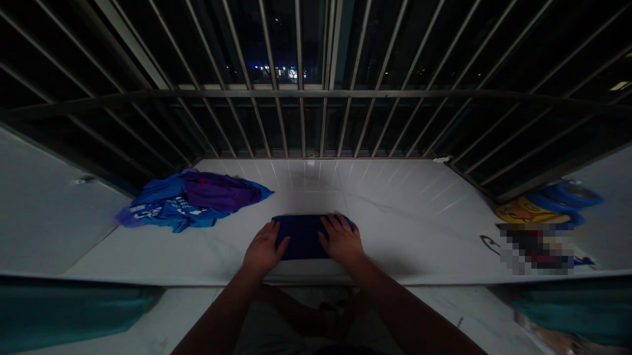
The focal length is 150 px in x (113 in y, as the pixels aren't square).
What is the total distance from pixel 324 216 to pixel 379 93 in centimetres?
66.7

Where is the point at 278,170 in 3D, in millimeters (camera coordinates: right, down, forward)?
(-223, -20, 1021)

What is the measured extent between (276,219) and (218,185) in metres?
0.284

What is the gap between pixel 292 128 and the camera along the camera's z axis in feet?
2.947

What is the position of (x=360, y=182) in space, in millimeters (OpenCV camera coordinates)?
(333, 87, 1047)

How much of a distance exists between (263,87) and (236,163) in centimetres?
60.6

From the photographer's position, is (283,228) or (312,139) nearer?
(283,228)

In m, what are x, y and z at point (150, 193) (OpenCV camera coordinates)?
(-0.597, 0.103, 0.568)

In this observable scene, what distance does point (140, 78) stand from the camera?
0.548 meters

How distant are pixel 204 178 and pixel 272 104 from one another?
1.765 feet

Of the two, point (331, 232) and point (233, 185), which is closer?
point (331, 232)

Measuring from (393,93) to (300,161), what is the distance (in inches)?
24.52

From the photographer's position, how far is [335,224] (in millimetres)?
499

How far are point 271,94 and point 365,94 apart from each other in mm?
373

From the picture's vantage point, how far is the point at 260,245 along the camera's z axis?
43.8 centimetres

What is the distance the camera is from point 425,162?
0.914m

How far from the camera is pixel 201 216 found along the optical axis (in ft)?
1.777

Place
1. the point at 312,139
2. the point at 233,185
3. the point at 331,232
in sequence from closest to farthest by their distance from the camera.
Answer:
the point at 331,232
the point at 233,185
the point at 312,139

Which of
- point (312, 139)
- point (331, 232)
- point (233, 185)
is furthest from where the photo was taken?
point (312, 139)

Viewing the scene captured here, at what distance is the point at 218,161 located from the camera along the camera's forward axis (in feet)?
3.227

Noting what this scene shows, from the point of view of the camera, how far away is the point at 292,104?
75.5cm

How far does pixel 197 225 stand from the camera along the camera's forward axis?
1.801ft
